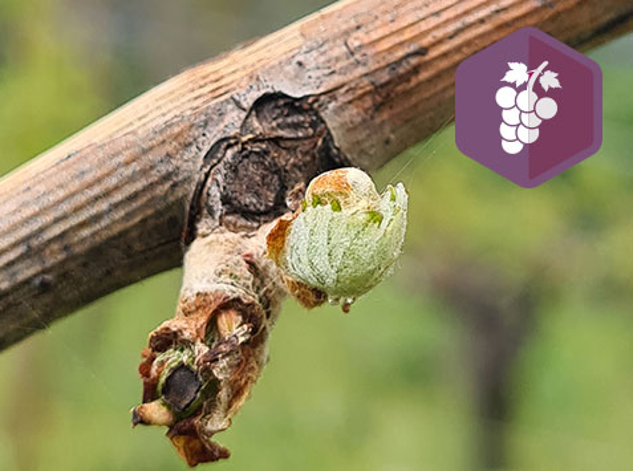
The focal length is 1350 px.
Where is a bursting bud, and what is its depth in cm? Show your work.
Location: (340, 238)
Edges: (289, 289), (398, 183)
Size in the image = √((398 - 289)² + (289 - 183)²) = 152 px
True size ≈ 1.0 cm
Depth = focal length × true size / size in the image = 1350 × 1.0 / 152 = 8.9 cm
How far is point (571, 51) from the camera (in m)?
0.108
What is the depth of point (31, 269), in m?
0.104
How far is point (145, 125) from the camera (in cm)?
10.3
